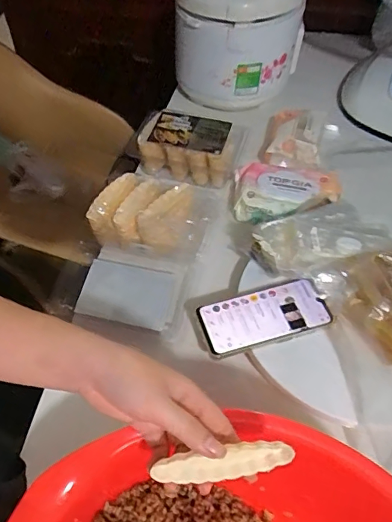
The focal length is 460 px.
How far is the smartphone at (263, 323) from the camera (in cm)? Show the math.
Edges: (203, 335), (323, 300)
Real size across the line of sight ≈ 16.4 cm
Size in the image = sqrt((323 - 203)^2 + (335 - 300)^2) = 125 px
Distance = focal length * real size / size in the image = 460 * 16.4 / 125 = 60.4 cm
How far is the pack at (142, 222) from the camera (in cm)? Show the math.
Edges: (90, 204), (207, 225)
Real size across the line of sight ≈ 18.5 cm
Size in the image = sqrt((207 - 90)^2 + (225 - 204)^2) = 119 px
Distance = focal length * real size / size in the image = 460 * 18.5 / 119 = 71.5 cm
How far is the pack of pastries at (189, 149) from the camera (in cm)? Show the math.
Edges: (136, 135), (237, 158)
Real size across the line of sight ≈ 18.3 cm
Size in the image = sqrt((237 - 136)^2 + (158 - 135)^2) = 104 px
Distance = focal length * real size / size in the image = 460 * 18.3 / 104 = 80.9 cm
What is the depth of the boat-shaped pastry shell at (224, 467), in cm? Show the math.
Edges: (150, 475), (294, 451)
Real size across the line of sight ≈ 11.1 cm
Size in the image = sqrt((294 - 150)^2 + (475 - 451)^2) = 146 px
Distance = focal length * real size / size in the image = 460 * 11.1 / 146 = 35.0 cm
